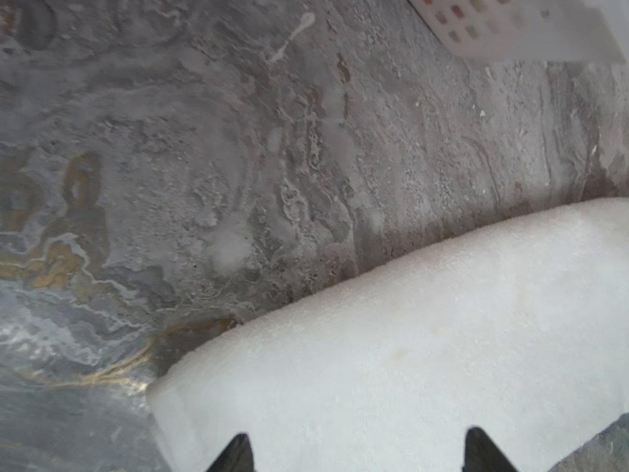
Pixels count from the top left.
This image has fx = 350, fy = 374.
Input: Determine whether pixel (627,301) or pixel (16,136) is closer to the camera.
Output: pixel (16,136)
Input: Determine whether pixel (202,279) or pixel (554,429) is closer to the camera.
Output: pixel (202,279)
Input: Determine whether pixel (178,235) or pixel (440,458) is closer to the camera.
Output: pixel (178,235)
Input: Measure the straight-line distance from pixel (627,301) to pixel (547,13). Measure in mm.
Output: 205 millimetres
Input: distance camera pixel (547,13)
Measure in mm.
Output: 108 millimetres
